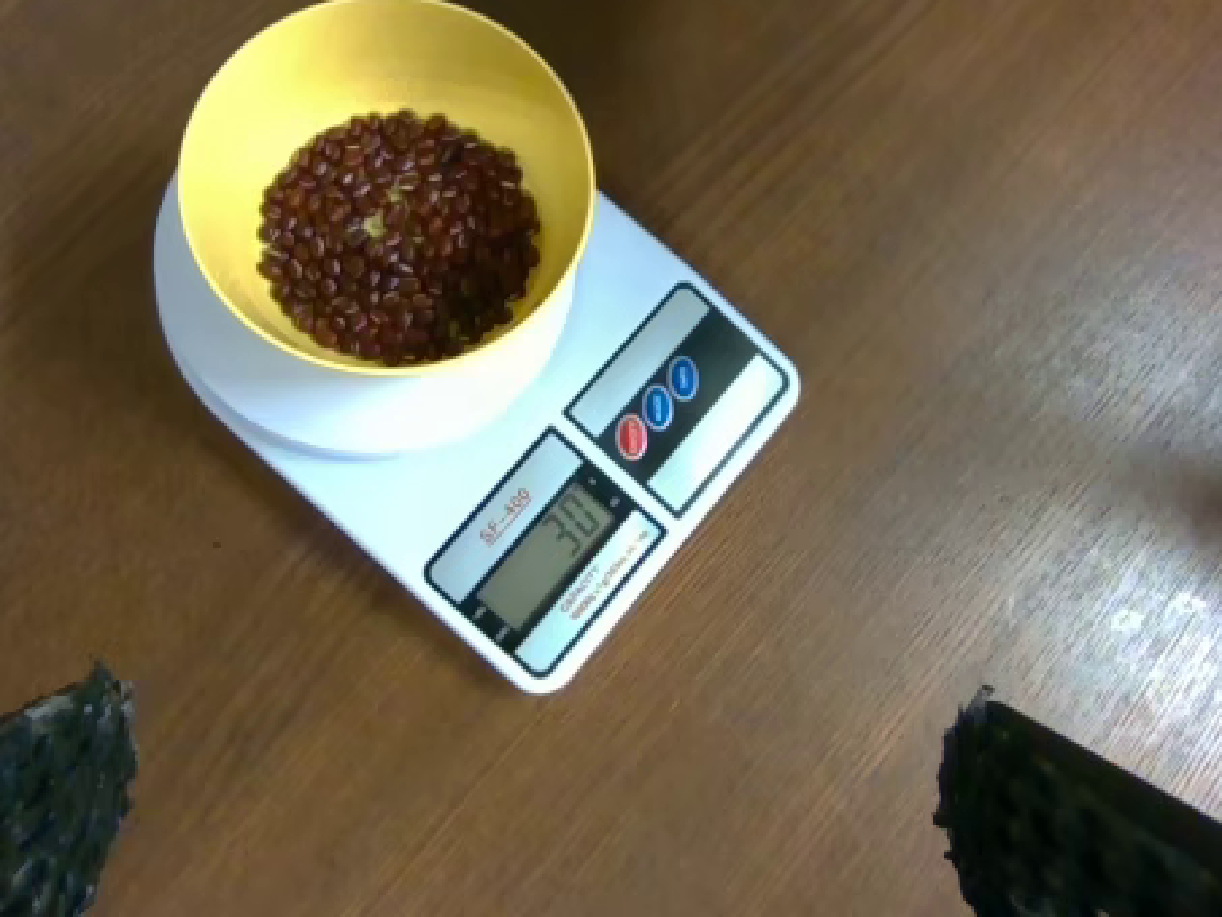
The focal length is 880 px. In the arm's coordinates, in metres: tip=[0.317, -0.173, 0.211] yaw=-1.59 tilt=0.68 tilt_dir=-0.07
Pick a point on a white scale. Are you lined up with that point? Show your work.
White scale: pixel (524, 484)
Where the gripper would land if lowered vertically: (521, 668)
Offset right in the image ≈ 0.000 m
Offset up in the image ≈ 0.062 m
Image right, in the arm's axes = (cos(yaw), sin(yaw)) = (cos(-1.59), sin(-1.59)) = (-0.019, -1.000)
Image up, in the arm's axes = (-sin(yaw), cos(yaw)) = (1.000, -0.019)
Move = offset right × image right + offset up × image up = 0.000 × (-0.019, -1.000) + 0.062 × (1.000, -0.019) = (0.062, -0.001) m
Goal = tip + move = (0.317, -0.173) + (0.062, -0.001) = (0.379, -0.174) m
Distance to move = √(0.062² + (-0.001)²) = 0.062 m
Lined up (within 0.02 m)? 0.062 ≥ 0.02, so no
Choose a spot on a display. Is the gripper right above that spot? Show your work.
Display: pixel (570, 527)
Where the gripper would land if lowered vertically: (521, 668)
Offset right in the image ≈ 0.016 m
Offset up in the image ≈ 0.047 m
Image right, in the arm's axes = (cos(yaw), sin(yaw)) = (cos(-1.59), sin(-1.59)) = (-0.019, -1.000)
Image up, in the arm's axes = (-sin(yaw), cos(yaw)) = (1.000, -0.019)
Move = offset right × image right + offset up × image up = 0.016 × (-0.019, -1.000) + 0.047 × (1.000, -0.019) = (0.047, -0.017) m
Goal = tip + move = (0.317, -0.173) + (0.047, -0.017) = (0.364, -0.190) m
Distance to move = √(0.047² + (-0.017)²) = 0.050 m
Lined up (within 0.02 m)? 0.050 ≥ 0.02, so no
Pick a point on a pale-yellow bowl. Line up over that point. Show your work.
Pale-yellow bowl: pixel (384, 52)
Where the gripper would land if lowered vertically: (521, 668)
Offset right in the image ≈ -0.049 m
Offset up in the image ≈ 0.193 m
Image right, in the arm's axes = (cos(yaw), sin(yaw)) = (cos(-1.59), sin(-1.59)) = (-0.019, -1.000)
Image up, in the arm's axes = (-sin(yaw), cos(yaw)) = (1.000, -0.019)
Move = offset right × image right + offset up × image up = -0.049 × (-0.019, -1.000) + 0.193 × (1.000, -0.019) = (0.194, 0.045) m
Goal = tip + move = (0.317, -0.173) + (0.194, 0.045) = (0.511, -0.128) m
Distance to move = √(0.194² + 0.045²) = 0.199 m
Lined up before the move (within 0.02 m)? 0.199 ≥ 0.02, so no
